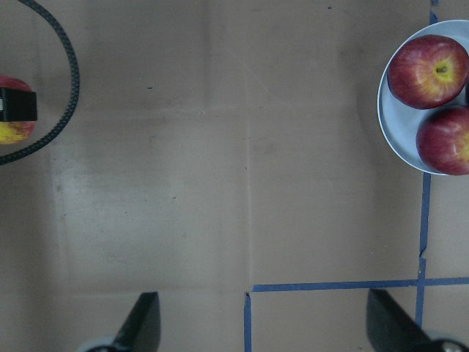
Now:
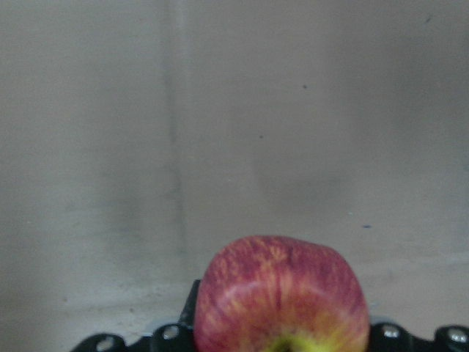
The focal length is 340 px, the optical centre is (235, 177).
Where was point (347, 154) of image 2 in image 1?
[138, 41]
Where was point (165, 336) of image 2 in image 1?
on the gripper
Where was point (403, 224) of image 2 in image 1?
[171, 87]
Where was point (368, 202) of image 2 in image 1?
[150, 72]
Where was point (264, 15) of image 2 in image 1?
out of view
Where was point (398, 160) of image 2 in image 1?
[169, 47]
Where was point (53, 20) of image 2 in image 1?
out of view
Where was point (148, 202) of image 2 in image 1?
[21, 62]
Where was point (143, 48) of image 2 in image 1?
out of view
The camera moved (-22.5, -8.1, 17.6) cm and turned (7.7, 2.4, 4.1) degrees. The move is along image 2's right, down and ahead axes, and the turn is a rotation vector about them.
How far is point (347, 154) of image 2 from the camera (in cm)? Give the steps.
Same point in image 1: (138, 41)
Lens distortion: small
Corrected for the turn = (138, 41) rotated by (-7.7, -2.4, -4.1) degrees = (119, 98)
Disparity in x = 119 − 347 = -228 px
Pixels from centre = 119 − 235 = -116 px
Depth = (focal length × move right − pixels from centre × move ahead) ÷ disparity = (340 × (-22.5) − (-116) × 17.6) ÷ (-228) = (-7650 − (-2041.6)) ÷ (-228) = -5608.4 ÷ (-228) = 24.6 cm
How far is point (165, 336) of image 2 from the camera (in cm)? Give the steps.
Same point in image 1: it moves with the camera, so can't triangulate
Estimated depth ≈ 11.0 cm
